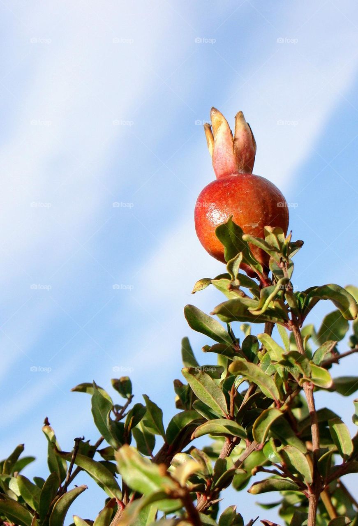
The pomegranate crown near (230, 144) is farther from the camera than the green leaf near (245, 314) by 7.4cm.
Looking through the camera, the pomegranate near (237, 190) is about 43.3cm away.
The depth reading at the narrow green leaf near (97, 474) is 41.8cm.
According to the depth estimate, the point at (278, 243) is 40.7cm from the camera.
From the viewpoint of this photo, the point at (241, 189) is 43.3cm away.
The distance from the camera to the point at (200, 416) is 42.2cm.
